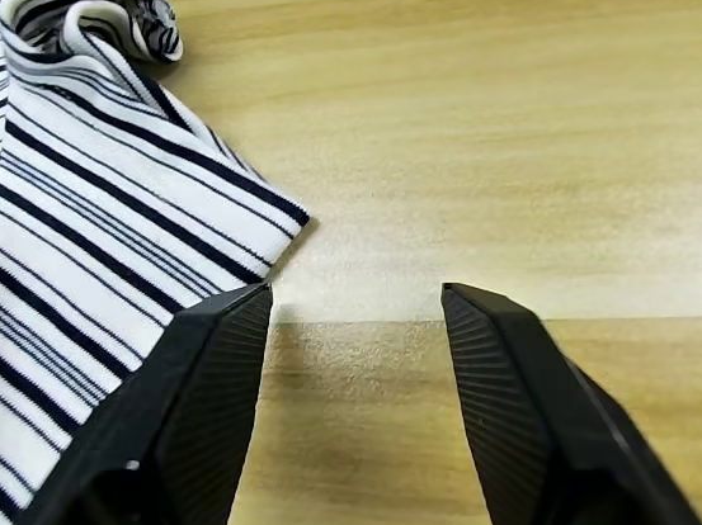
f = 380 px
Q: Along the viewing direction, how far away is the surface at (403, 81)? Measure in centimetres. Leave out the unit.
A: 12.4
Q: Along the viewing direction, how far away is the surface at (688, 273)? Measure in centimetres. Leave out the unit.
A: 9.8
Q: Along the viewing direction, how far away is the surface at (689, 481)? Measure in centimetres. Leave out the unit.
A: 8.4
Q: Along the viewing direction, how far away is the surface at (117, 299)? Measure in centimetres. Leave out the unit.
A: 11.5
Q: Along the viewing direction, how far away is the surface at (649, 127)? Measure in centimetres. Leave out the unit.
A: 10.8
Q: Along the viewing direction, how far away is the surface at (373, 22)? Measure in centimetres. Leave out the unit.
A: 13.2
